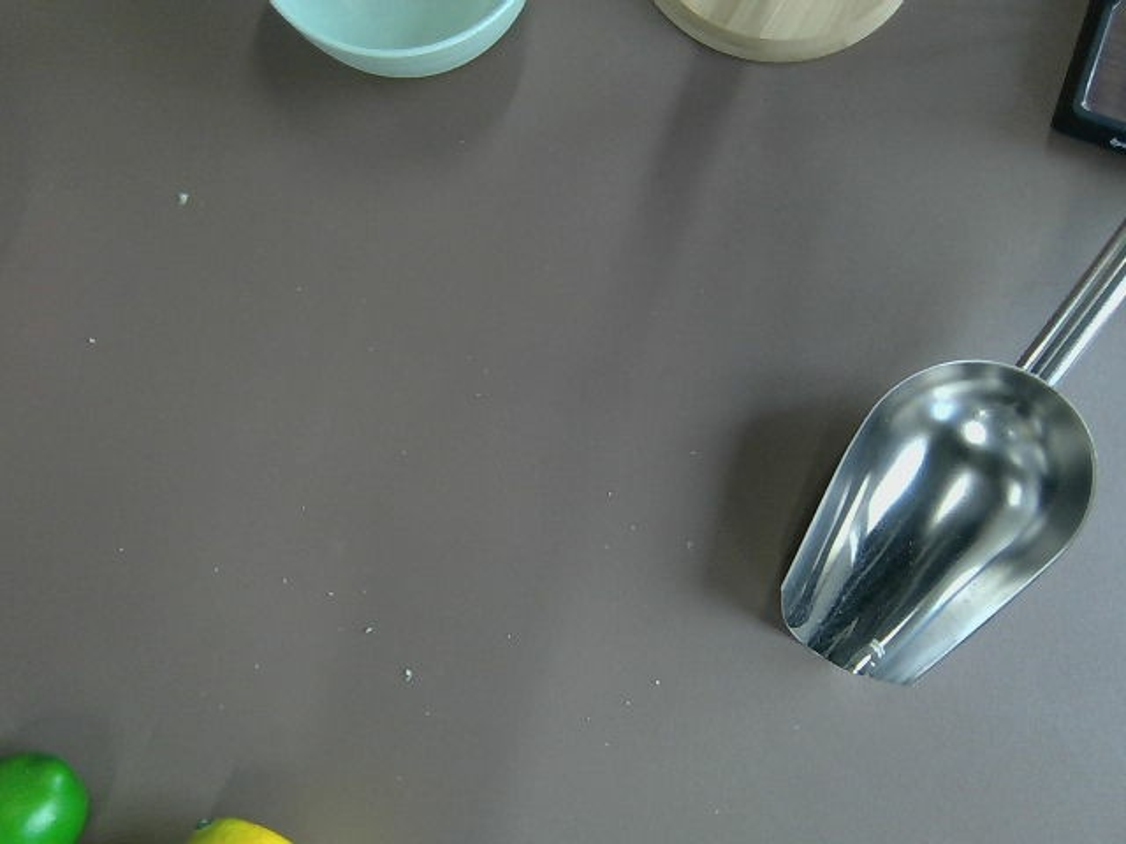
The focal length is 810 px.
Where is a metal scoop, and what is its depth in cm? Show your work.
Location: (959, 491)
Opposite edges: (908, 378), (1069, 539)
Apparent span = √((1069 - 908)² + (539 - 378)²) = 228 px
Real span ≈ 9.4 cm
Distance from the camera = focal length × real span / apparent span = 810 × 9.4 / 228 = 33.4 cm
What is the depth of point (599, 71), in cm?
40.6
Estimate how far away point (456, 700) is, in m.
0.370
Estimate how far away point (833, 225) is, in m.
0.394
